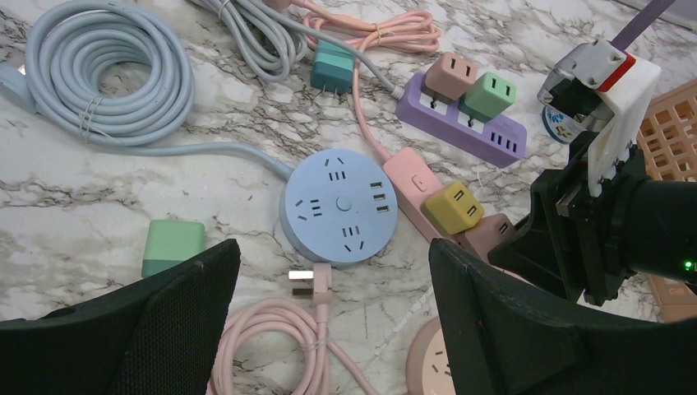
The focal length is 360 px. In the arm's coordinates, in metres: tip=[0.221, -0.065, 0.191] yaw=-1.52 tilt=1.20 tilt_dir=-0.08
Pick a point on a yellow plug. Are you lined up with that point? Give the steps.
Yellow plug: at (454, 210)
Where the gripper would land if lowered vertically: (278, 282)
Error right in the picture ≈ 0.140 m
Error up in the picture ≈ 0.059 m
Picture right, in the arm's axes = (cos(yaw), sin(yaw)) = (cos(-1.52), sin(-1.52)) = (0.051, -0.999)
Picture up, in the arm's axes = (-sin(yaw), cos(yaw)) = (0.999, 0.051)
Move = error right × picture right + error up × picture up = 0.140 × (0.051, -0.999) + 0.059 × (0.999, 0.051) = (0.066, -0.137) m
Target = tip + move = (0.221, -0.065) + (0.066, -0.137) = (0.287, -0.202) m
Distance to move = √(0.066² + (-0.137)²) = 0.152 m
Lined up (within 0.02 m)? 0.152 ≥ 0.02, so no
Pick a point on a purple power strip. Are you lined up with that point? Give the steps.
Purple power strip: at (497, 144)
Where the gripper would land if lowered vertically: (278, 282)
Error right in the picture ≈ 0.236 m
Error up in the picture ≈ 0.156 m
Picture right, in the arm's axes = (cos(yaw), sin(yaw)) = (cos(-1.52), sin(-1.52)) = (0.051, -0.999)
Picture up, in the arm's axes = (-sin(yaw), cos(yaw)) = (0.999, 0.051)
Move = error right × picture right + error up × picture up = 0.236 × (0.051, -0.999) + 0.156 × (0.999, 0.051) = (0.168, -0.228) m
Target = tip + move = (0.221, -0.065) + (0.168, -0.228) = (0.389, -0.293) m
Distance to move = √(0.168² + (-0.228)²) = 0.283 m
Lined up (within 0.02 m)? 0.283 ≥ 0.02, so no
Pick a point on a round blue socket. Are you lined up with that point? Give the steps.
Round blue socket: at (337, 197)
Where the gripper would land if lowered vertically: (278, 282)
Error right in the picture ≈ 0.046 m
Error up in the picture ≈ 0.074 m
Picture right, in the arm's axes = (cos(yaw), sin(yaw)) = (cos(-1.52), sin(-1.52)) = (0.051, -0.999)
Picture up, in the arm's axes = (-sin(yaw), cos(yaw)) = (0.999, 0.051)
Move = error right × picture right + error up × picture up = 0.046 × (0.051, -0.999) + 0.074 × (0.999, 0.051) = (0.076, -0.042) m
Target = tip + move = (0.221, -0.065) + (0.076, -0.042) = (0.297, -0.107) m
Distance to move = √(0.076² + (-0.042)²) = 0.087 m
Lined up (within 0.02 m)? 0.087 ≥ 0.02, so no
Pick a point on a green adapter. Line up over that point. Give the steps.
Green adapter: at (332, 65)
Where the gripper would land if lowered vertically: (278, 282)
Error right in the picture ≈ 0.039 m
Error up in the picture ≈ 0.215 m
Picture right, in the arm's axes = (cos(yaw), sin(yaw)) = (cos(-1.52), sin(-1.52)) = (0.051, -0.999)
Picture up, in the arm's axes = (-sin(yaw), cos(yaw)) = (0.999, 0.051)
Move = error right × picture right + error up × picture up = 0.039 × (0.051, -0.999) + 0.215 × (0.999, 0.051) = (0.217, -0.028) m
Target = tip + move = (0.221, -0.065) + (0.217, -0.028) = (0.438, -0.093) m
Distance to move = √(0.217² + (-0.028)²) = 0.219 m
Lined up before moving (within 0.02 m)? 0.219 ≥ 0.02, so no
